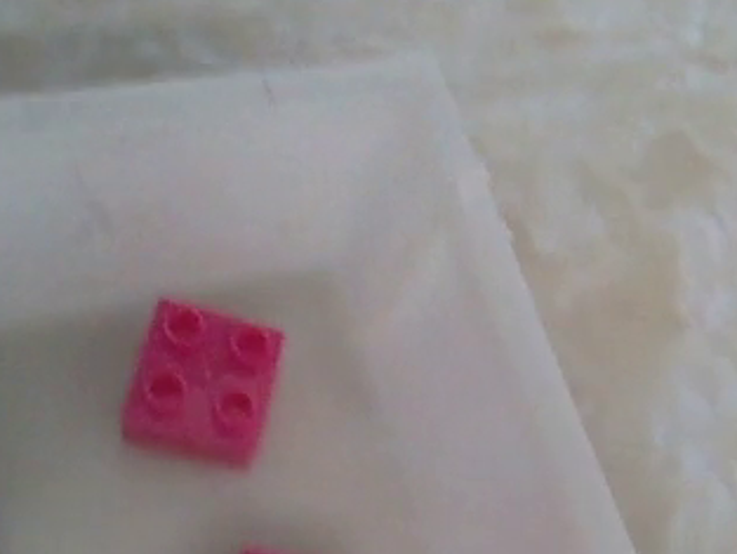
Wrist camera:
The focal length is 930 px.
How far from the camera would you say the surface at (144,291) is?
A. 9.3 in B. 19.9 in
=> A
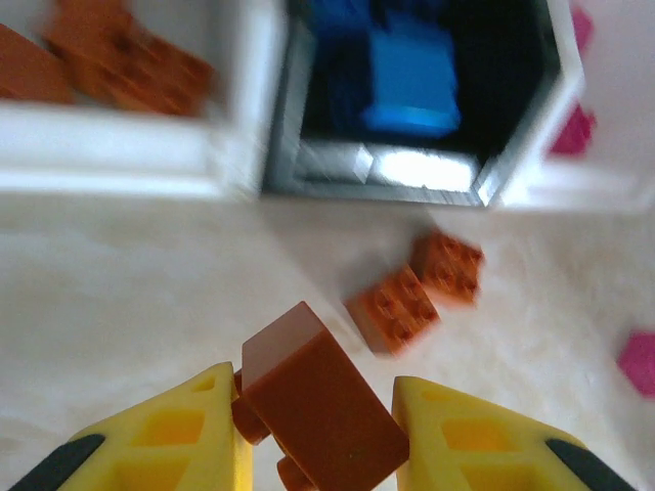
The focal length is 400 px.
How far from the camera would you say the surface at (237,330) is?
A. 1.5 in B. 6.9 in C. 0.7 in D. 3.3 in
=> B
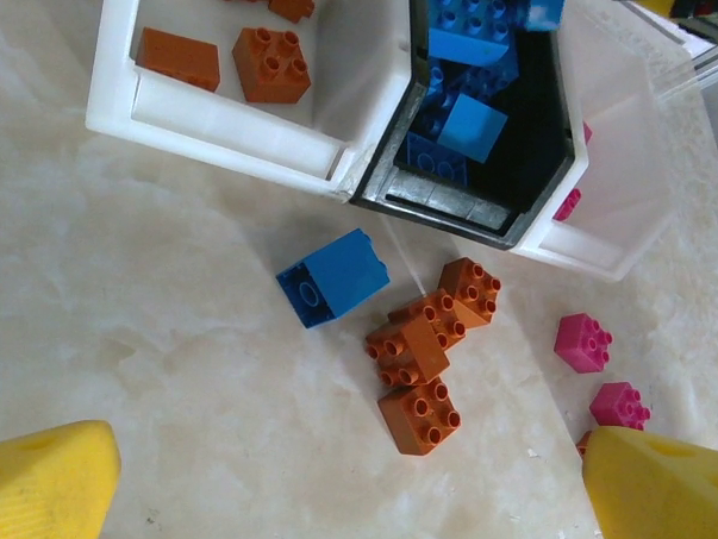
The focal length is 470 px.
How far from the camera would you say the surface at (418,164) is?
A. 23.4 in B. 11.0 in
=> B
